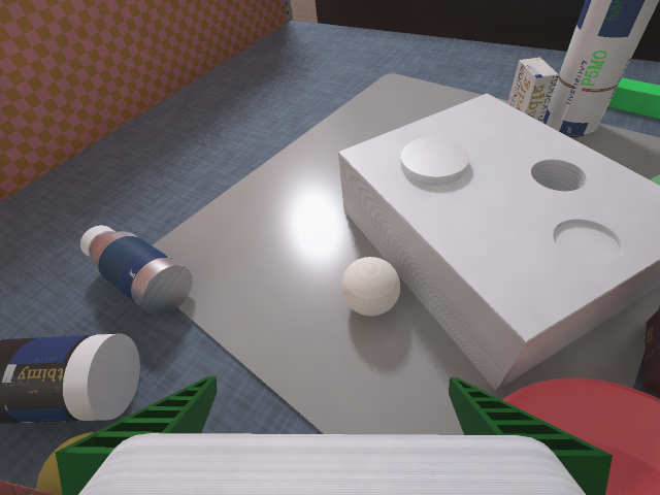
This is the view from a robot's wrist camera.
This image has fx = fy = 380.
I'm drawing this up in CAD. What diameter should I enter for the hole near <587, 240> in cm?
4 centimeters.

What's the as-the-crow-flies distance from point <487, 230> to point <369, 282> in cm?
8 centimeters.

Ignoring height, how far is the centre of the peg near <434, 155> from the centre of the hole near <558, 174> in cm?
9 centimeters.

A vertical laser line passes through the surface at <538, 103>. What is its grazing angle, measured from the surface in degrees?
0°.

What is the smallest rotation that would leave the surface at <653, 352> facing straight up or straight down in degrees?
90°.

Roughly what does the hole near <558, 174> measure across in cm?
4 centimeters.

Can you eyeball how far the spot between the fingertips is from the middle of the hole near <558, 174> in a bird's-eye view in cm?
23 centimeters.

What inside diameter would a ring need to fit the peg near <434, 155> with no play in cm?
5 centimeters.

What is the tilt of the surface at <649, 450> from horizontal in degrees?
26°.

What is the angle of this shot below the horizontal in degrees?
48°.

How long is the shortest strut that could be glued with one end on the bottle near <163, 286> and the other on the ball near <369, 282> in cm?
12 centimeters.

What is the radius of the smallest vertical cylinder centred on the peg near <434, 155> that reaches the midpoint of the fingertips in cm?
20 centimeters.

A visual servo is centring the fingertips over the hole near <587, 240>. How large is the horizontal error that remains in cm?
18 centimeters.

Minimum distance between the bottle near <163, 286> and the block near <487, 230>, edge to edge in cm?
15 centimeters.

